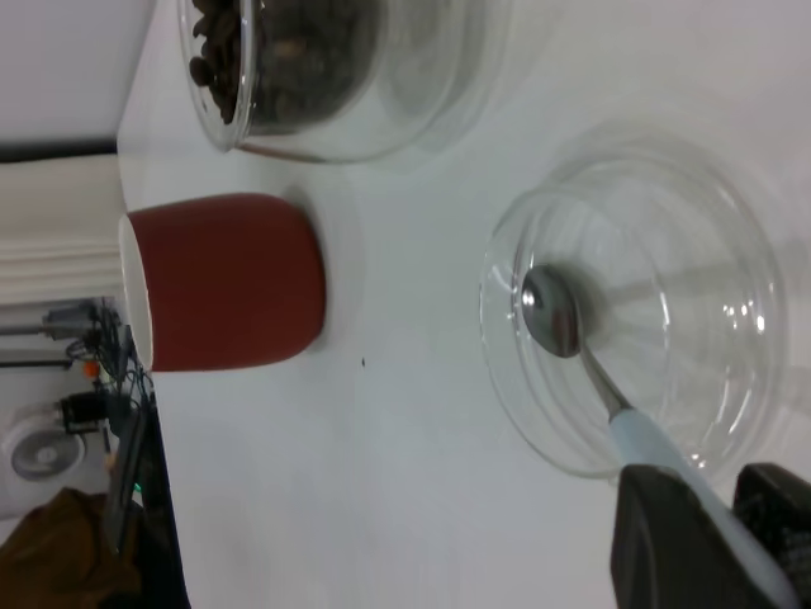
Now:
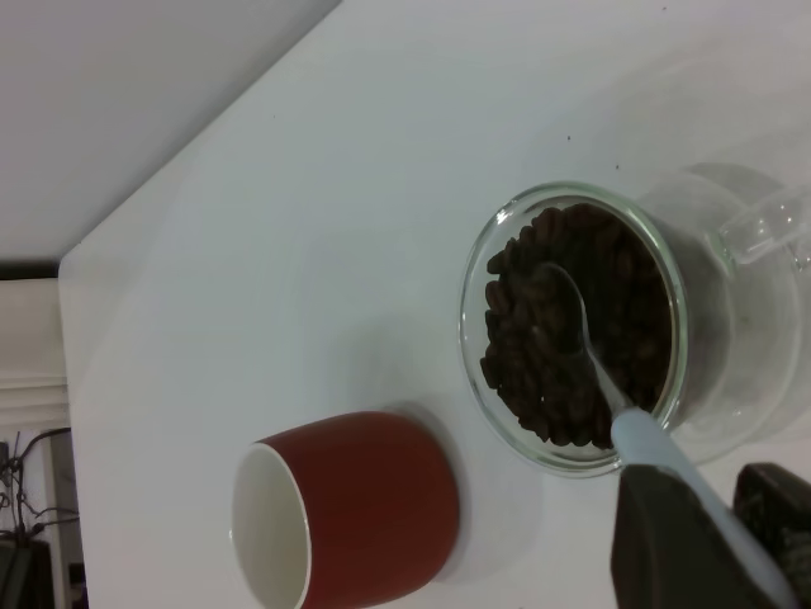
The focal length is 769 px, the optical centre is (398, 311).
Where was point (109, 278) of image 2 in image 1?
[139, 141]
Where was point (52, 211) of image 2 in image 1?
[83, 80]
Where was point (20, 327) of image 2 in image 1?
[87, 200]
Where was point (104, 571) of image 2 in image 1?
[163, 412]
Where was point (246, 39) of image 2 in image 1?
out of view
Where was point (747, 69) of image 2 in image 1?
out of view
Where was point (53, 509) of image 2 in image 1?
hidden
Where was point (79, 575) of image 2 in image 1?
hidden
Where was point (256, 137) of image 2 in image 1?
out of view
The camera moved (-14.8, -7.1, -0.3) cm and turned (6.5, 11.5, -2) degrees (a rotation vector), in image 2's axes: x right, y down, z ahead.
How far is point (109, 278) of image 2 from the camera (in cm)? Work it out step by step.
Match in image 1: (139, 141)
Lens distortion: small
Without the rotation = (139, 141) rotated by (-6.5, -11.5, 2) degrees = (-35, 207)
Parallax in x = -35 - 109 = -144 px
Pixels from centre = -35 - 398 = -433 px
Depth = (focal length * move right - pixels from centre * move ahead) / parallax = (769 * (-14.8) - (-433) * (-0.3)) / (-144) = (-11381.2 - 129.9) / (-144) = -11511.1 / (-144) = 79.9 cm
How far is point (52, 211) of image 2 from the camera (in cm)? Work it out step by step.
Match in image 1: (83, 80)
Lens distortion: small
Without the rotation = (83, 80) rotated by (-6.5, -11.5, 2) degrees = (-95, 138)
Parallax in x = -95 - 52 = -147 px
Pixels from centre = -95 - 398 = -493 px
Depth = (focal length * move right - pixels from centre * move ahead) / parallax = (769 * (-14.8) - (-493) * (-0.3)) / (-147) = (-11381.2 - 147.9) / (-147) = -11529.1 / (-147) = 78.4 cm
